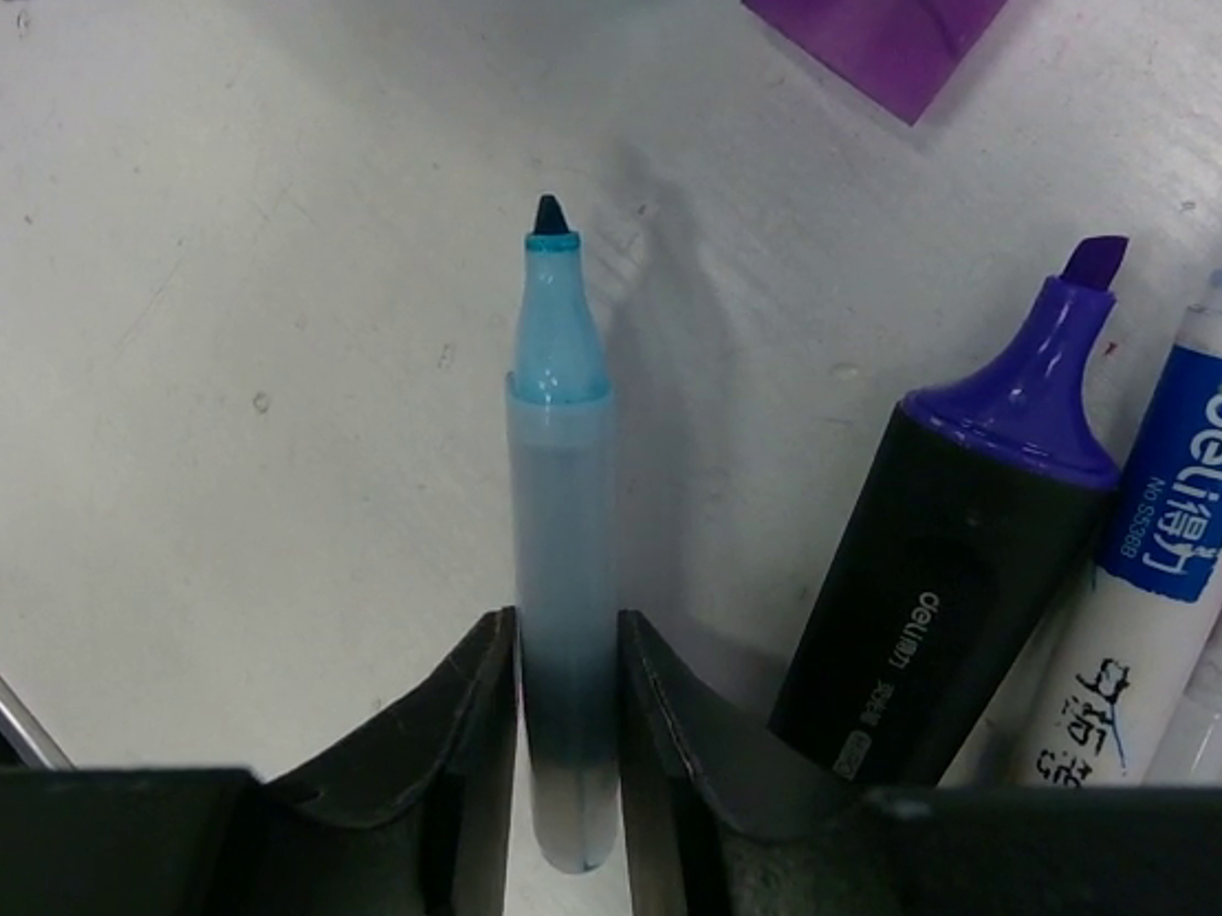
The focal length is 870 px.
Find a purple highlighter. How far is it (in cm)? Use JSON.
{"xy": [952, 580], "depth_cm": 11.0}
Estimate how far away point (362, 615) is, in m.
0.180
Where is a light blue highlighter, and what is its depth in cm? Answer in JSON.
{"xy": [558, 494], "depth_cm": 11.2}
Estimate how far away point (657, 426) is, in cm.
13.9
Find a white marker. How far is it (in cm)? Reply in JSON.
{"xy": [1152, 580], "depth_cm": 10.1}
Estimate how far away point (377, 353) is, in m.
0.159
